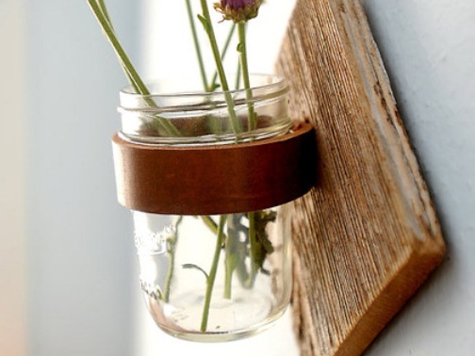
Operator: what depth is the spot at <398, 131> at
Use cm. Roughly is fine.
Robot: 49 cm
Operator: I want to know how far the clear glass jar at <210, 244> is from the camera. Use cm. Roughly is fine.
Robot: 54 cm
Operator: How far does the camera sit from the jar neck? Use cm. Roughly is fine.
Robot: 53 cm
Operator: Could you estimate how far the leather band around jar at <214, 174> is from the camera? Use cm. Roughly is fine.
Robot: 51 cm
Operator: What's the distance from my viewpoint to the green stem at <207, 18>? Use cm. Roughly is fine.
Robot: 50 cm
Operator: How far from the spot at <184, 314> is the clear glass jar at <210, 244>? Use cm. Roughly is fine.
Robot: 4 cm
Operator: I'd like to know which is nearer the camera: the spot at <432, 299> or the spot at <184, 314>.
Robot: the spot at <432, 299>
